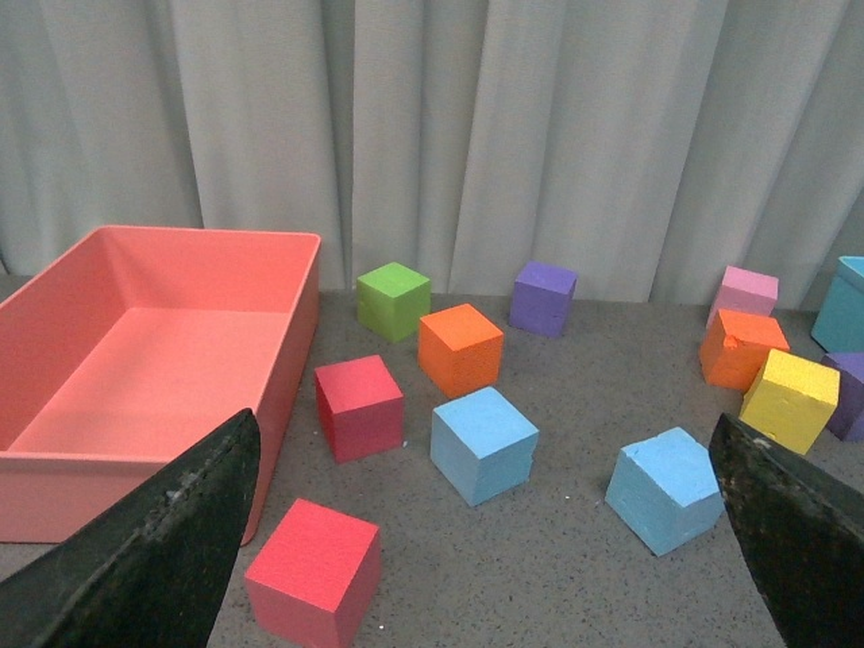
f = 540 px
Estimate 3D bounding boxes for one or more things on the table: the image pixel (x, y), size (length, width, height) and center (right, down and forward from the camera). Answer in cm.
- light blue cube: [481, 443]; [6.3, 6.0, 6.0]; [3.9, 10.4, 43.7] cm
- pink cube: [359, 402]; [6.6, 5.8, 6.2]; [-6.5, 7.8, 46.6] cm

